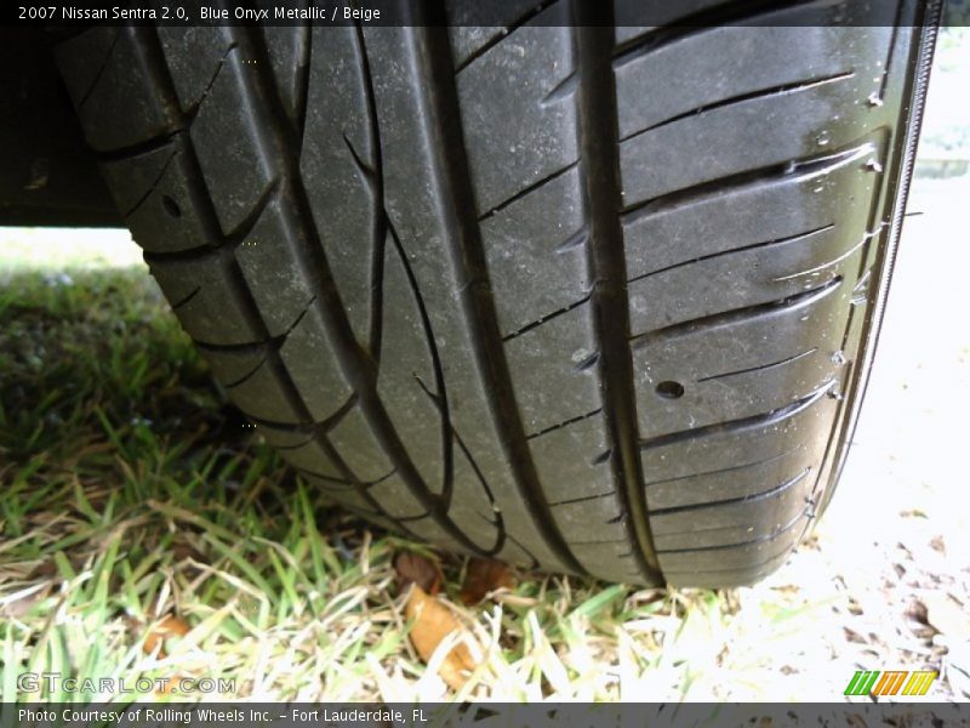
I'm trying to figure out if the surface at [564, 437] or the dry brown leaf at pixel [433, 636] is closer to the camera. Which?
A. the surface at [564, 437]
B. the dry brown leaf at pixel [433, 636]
A
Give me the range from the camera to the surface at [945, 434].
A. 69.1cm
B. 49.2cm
B
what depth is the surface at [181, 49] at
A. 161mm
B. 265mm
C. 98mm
B
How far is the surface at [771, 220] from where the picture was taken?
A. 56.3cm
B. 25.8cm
B
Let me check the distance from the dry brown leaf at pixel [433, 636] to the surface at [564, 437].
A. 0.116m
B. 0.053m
A
